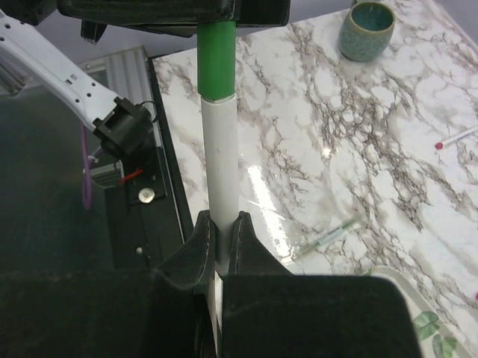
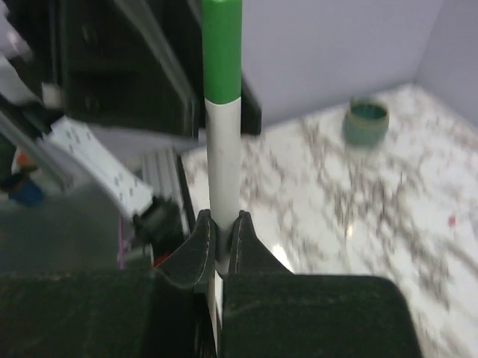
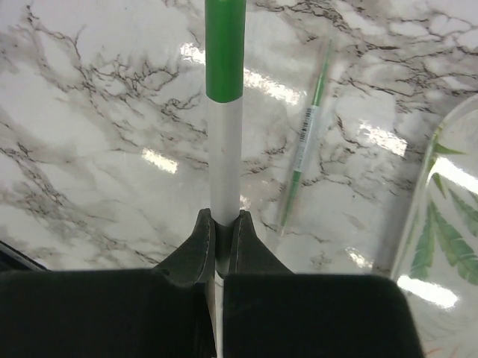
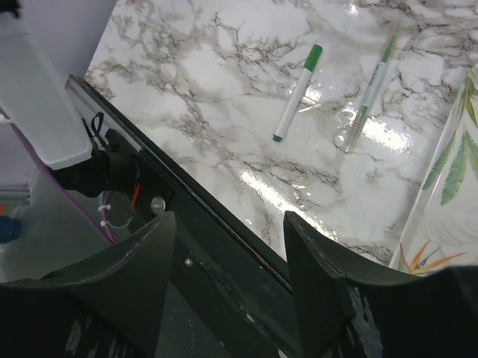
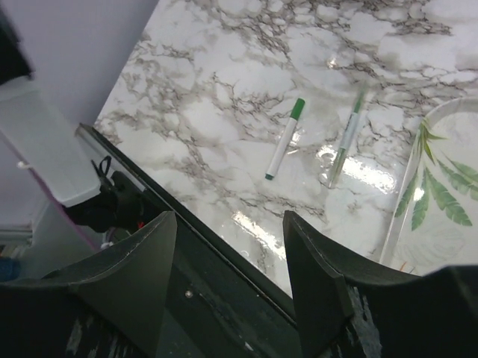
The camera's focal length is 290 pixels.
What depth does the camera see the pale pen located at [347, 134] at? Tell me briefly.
Maybe 37.4 centimeters.
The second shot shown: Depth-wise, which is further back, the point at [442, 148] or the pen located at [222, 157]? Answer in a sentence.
It would be the point at [442, 148].
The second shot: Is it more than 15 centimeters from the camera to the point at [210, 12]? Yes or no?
No.
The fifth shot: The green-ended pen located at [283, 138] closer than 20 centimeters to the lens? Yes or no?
No.
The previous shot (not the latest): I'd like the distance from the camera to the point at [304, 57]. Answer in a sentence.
The point at [304, 57] sits about 36.0 centimeters away.
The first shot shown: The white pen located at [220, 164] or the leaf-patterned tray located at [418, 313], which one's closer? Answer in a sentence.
Pretty sure it's the white pen.
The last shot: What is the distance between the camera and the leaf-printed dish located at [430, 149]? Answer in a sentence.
I'd say 32.9 centimeters.
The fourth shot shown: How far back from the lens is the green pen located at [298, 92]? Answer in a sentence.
The depth is 35.4 centimeters.
